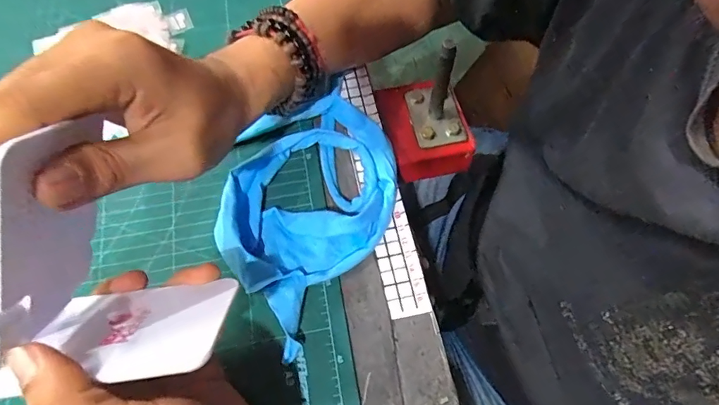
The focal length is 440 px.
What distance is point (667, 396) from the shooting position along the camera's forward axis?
0.217 meters

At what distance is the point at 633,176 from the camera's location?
0.227 m

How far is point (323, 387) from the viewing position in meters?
0.269

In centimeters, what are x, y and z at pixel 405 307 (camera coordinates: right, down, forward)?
(3.0, 6.9, 29.2)

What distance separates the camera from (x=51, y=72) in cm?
17.4

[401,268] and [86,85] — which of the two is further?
[401,268]

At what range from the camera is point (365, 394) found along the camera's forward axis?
0.883 ft

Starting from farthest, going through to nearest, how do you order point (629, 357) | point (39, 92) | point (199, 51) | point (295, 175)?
1. point (199, 51)
2. point (295, 175)
3. point (629, 357)
4. point (39, 92)

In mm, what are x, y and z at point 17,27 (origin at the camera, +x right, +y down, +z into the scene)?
(-313, -160, 406)

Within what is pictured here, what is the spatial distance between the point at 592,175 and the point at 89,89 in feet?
0.881

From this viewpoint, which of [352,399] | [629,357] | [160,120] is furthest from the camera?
[352,399]

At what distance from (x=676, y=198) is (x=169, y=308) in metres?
0.242

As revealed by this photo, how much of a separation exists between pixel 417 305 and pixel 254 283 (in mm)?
106

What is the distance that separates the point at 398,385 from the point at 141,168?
0.192 metres

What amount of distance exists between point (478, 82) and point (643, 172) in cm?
18.6

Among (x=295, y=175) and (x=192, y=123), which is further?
(x=295, y=175)

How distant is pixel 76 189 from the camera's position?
170mm

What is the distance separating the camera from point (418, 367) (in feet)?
0.906

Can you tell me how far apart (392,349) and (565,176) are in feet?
0.549

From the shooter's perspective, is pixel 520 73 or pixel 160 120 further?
pixel 520 73

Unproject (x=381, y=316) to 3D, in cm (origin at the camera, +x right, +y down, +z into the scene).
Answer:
(1.5, 7.4, 29.0)

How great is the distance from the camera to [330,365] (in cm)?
27.5

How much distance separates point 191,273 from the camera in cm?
23.7
